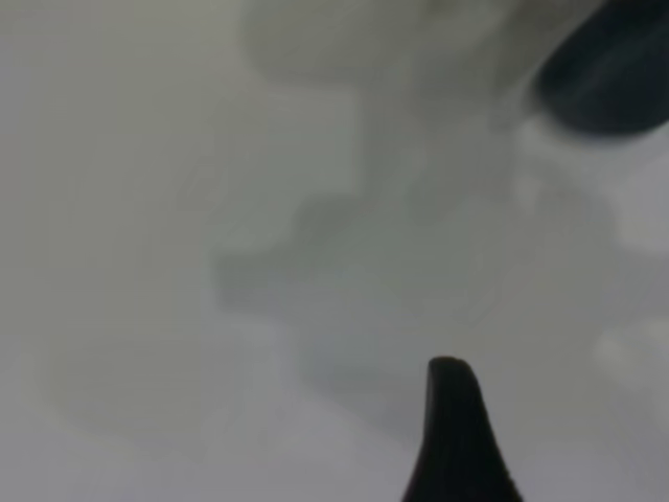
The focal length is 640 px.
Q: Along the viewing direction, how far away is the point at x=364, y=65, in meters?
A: It's about 0.205m away.
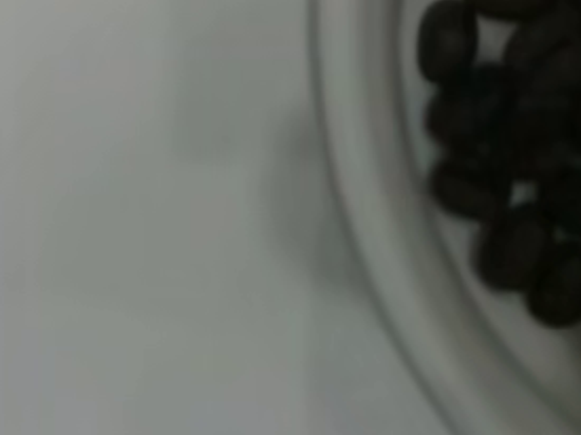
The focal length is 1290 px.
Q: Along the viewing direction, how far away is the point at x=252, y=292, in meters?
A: It's about 0.180m away.
